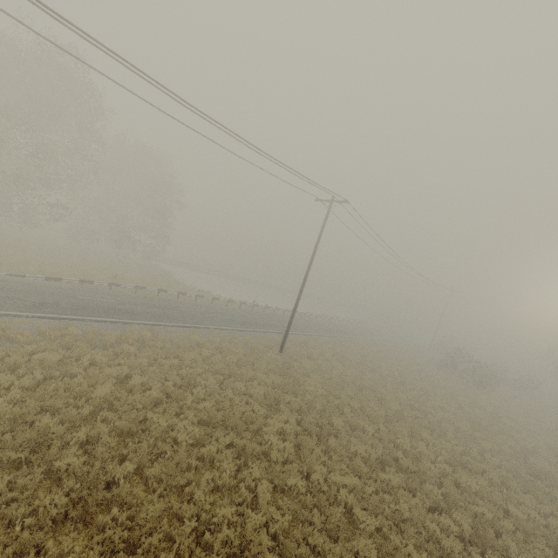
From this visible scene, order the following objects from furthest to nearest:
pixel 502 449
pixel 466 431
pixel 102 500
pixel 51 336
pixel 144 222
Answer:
pixel 144 222 → pixel 466 431 → pixel 502 449 → pixel 51 336 → pixel 102 500

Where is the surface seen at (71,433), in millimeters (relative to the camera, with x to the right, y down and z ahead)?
(-5903, 4411, 7953)

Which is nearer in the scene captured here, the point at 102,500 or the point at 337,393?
the point at 102,500

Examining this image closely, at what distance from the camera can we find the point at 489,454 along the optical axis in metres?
14.1

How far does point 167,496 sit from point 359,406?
36.9 feet

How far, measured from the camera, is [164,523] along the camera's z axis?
6070 millimetres

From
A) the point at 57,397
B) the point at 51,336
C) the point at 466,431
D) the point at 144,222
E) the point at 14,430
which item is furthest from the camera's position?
the point at 144,222

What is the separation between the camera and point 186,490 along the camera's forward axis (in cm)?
709

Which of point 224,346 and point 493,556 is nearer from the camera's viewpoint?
point 493,556

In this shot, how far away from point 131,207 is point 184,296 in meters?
17.9

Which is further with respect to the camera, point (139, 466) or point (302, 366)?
point (302, 366)

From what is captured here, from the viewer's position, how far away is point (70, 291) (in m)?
18.8

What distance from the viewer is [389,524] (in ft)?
27.3

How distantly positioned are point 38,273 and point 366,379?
2667 centimetres

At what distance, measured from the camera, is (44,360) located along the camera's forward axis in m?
10.4

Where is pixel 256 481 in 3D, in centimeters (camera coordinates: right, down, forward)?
(-64, 585, 805)

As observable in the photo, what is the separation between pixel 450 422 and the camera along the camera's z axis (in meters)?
17.1

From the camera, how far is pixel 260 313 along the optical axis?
110 feet

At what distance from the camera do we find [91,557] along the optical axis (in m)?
5.13

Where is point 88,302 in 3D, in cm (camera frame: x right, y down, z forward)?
(-1213, 153, 1777)
